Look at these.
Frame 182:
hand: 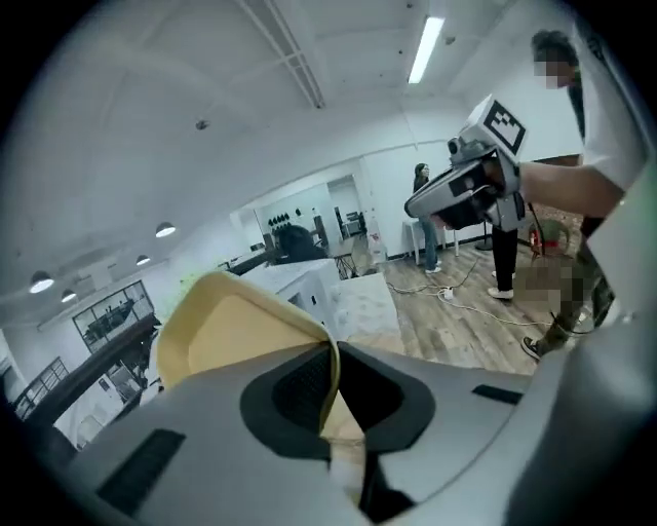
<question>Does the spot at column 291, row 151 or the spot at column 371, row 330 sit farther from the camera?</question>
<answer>the spot at column 291, row 151</answer>
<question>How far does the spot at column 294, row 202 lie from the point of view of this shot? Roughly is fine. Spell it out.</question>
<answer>four hundred ninety-three centimetres</answer>
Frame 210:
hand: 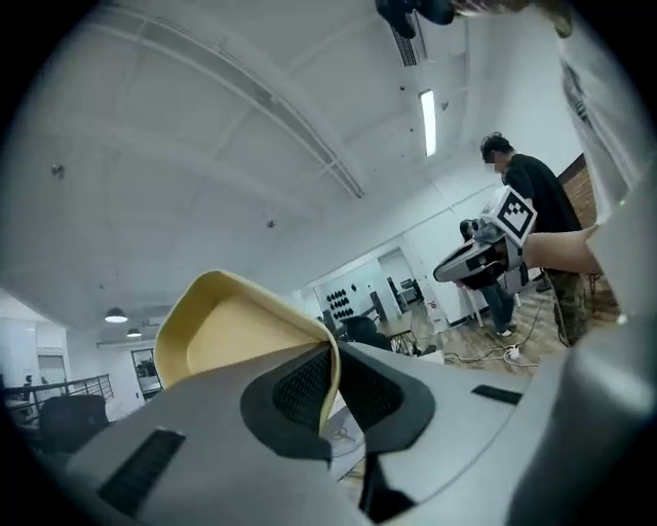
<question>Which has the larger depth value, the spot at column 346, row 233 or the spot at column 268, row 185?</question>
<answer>the spot at column 346, row 233</answer>
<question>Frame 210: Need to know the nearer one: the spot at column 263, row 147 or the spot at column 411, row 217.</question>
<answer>the spot at column 263, row 147</answer>
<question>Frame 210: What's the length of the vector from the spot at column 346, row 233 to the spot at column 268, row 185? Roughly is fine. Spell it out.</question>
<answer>two hundred six centimetres</answer>
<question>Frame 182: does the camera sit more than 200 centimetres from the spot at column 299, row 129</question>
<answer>yes</answer>
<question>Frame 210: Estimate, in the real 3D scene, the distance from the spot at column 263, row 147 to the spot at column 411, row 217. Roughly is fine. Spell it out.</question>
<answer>three hundred eight centimetres</answer>
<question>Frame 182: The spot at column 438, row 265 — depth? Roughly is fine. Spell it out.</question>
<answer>two hundred thirty-six centimetres</answer>
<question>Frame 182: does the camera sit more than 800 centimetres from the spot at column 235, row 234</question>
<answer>no</answer>
